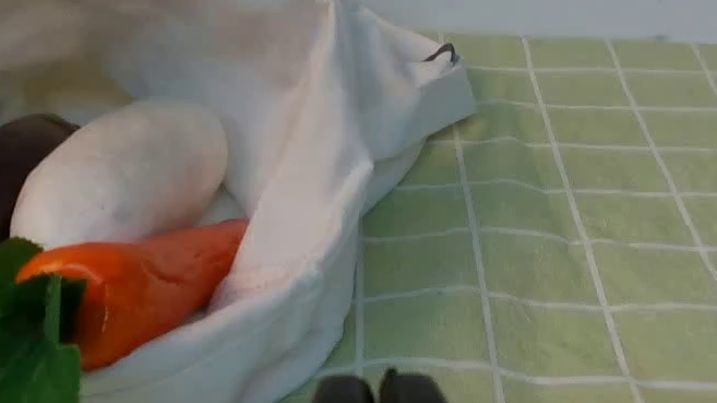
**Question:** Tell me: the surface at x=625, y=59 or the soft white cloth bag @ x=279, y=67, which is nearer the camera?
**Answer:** soft white cloth bag @ x=279, y=67

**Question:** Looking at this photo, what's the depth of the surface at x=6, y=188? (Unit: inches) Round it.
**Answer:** 14

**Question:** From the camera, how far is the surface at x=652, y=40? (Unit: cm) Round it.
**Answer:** 59

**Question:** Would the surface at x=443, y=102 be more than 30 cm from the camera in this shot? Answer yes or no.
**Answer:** yes

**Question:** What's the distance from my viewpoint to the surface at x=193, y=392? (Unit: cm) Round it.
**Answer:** 30

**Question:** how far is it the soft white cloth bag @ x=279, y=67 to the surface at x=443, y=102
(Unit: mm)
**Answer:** 102

